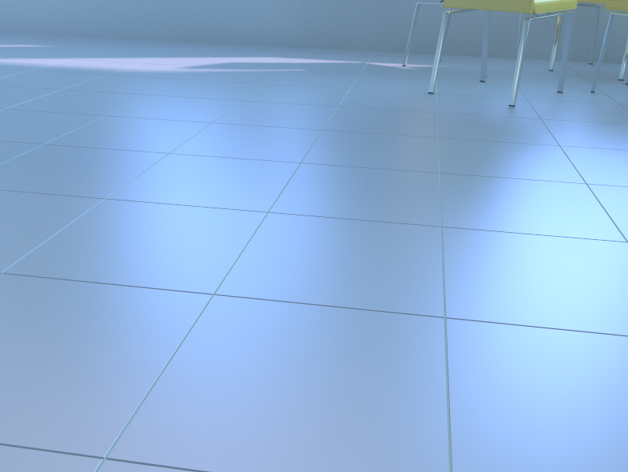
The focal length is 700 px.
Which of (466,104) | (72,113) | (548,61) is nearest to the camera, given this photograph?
(72,113)

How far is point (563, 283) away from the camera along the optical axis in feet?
3.79

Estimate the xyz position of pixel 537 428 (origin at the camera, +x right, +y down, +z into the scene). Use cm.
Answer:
(25, 22, 79)

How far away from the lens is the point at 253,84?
289 centimetres

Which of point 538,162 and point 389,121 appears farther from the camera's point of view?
point 389,121

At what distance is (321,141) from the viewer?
6.60 ft

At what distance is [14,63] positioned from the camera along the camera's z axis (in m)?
3.23

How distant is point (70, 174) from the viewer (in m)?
1.64

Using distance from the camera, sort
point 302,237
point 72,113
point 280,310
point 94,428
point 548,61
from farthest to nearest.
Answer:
1. point 548,61
2. point 72,113
3. point 302,237
4. point 280,310
5. point 94,428

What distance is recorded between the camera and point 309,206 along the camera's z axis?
4.85ft

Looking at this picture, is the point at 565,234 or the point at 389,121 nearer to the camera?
the point at 565,234

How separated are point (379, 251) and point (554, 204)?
0.51 m

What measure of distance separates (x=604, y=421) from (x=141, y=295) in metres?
0.66

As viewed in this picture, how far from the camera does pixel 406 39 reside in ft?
13.3

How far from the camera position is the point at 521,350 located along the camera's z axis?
0.95 metres

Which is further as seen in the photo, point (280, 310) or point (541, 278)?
point (541, 278)

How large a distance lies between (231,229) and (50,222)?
1.14ft

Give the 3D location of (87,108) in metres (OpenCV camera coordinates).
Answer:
(-0.76, -0.43, 2.34)

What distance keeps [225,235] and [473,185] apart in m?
0.66

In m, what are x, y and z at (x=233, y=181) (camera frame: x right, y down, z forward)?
(-0.19, -0.13, 1.62)

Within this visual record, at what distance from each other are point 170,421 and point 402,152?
1286 mm

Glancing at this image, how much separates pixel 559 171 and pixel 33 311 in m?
1.33

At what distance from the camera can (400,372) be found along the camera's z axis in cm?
89
